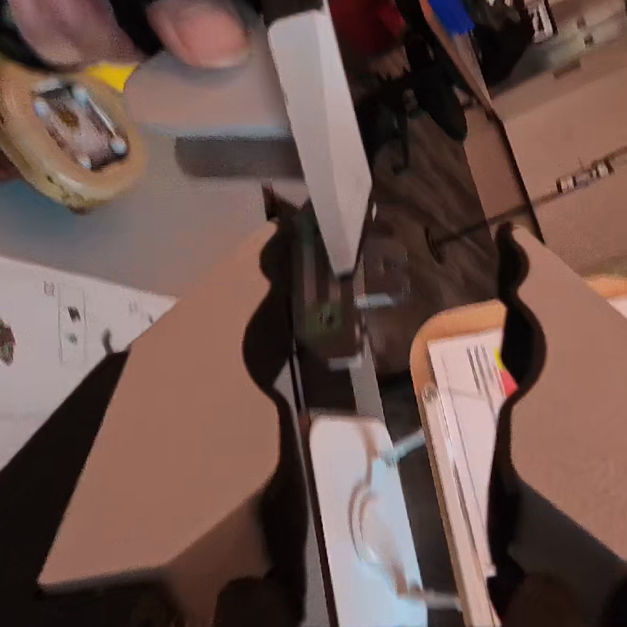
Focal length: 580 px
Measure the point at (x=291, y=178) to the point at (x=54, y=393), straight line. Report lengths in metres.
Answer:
0.265 m
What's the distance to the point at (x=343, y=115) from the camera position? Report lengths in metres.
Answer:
0.146 m
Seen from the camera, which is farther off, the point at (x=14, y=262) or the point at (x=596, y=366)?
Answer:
the point at (x=14, y=262)
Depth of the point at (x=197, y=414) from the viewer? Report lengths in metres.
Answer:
0.086 m
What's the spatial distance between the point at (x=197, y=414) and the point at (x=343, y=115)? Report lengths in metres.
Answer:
0.091 m
